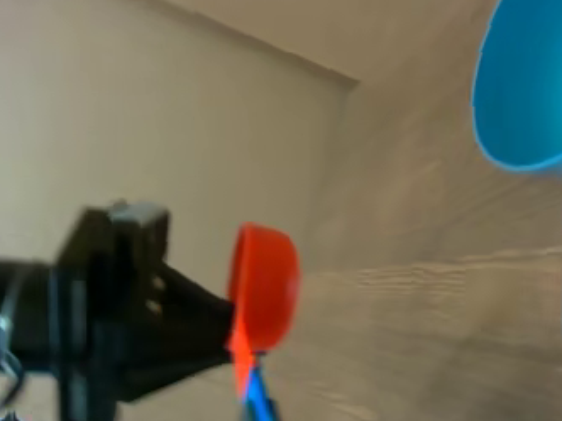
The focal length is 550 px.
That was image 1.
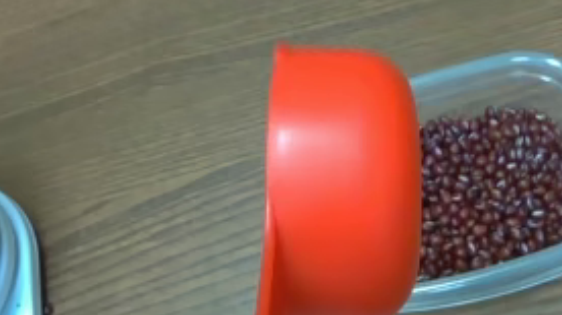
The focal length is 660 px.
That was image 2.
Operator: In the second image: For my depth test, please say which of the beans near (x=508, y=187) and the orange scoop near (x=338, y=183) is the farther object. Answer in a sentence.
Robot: The beans are more distant.
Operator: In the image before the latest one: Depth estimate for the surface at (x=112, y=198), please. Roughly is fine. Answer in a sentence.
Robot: It's 95 centimeters away.
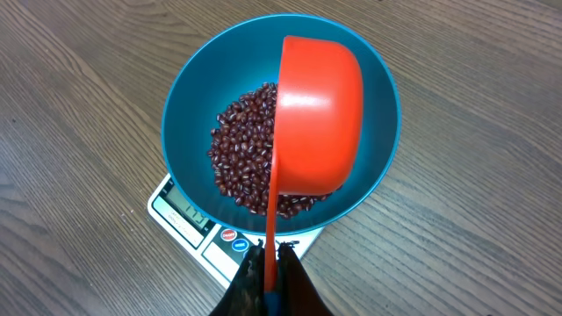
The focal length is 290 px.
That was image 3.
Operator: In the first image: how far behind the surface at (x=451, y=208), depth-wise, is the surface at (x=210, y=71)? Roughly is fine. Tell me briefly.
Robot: About 45 centimeters further away.
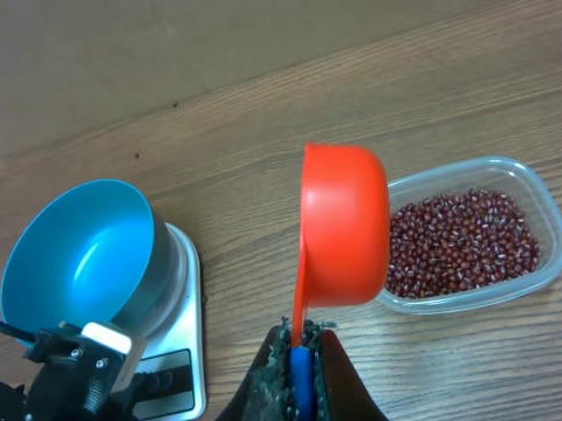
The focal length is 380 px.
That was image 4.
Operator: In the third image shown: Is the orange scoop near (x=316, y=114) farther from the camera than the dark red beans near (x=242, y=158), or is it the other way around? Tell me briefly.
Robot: The dark red beans, I'd say.
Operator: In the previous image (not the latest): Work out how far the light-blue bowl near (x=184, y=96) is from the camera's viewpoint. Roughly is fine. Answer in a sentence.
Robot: It's 23 centimeters away.
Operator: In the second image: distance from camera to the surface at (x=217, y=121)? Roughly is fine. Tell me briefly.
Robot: Somewhere near 46 centimeters.
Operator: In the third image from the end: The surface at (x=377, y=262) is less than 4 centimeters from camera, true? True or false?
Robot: False.
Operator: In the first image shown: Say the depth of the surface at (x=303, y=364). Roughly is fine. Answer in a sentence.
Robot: I'd say 82 centimeters.
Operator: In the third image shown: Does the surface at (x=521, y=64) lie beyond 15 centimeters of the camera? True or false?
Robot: True.
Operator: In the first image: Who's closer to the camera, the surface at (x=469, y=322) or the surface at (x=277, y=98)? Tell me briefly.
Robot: The surface at (x=469, y=322), I think.
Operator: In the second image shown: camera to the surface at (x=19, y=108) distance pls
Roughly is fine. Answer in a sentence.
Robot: The surface at (x=19, y=108) sits about 51 centimeters away.
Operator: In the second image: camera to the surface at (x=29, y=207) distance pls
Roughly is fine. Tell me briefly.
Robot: Close to 46 centimeters.
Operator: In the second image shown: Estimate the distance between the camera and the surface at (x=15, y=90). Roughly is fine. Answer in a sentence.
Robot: I'd estimate 52 centimeters.
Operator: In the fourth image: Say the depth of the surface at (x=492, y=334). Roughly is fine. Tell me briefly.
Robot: Depth: 32 centimeters.
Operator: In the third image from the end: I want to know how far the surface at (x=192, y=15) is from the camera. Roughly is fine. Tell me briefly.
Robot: Roughly 51 centimeters.
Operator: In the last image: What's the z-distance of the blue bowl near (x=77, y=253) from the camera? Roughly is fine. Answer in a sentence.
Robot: Its depth is about 44 centimeters.
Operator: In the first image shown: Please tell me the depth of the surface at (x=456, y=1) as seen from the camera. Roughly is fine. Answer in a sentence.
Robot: The camera is 69 centimeters from the surface at (x=456, y=1).
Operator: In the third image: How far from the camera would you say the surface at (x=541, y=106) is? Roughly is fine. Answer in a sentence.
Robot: The surface at (x=541, y=106) sits about 28 centimeters away.
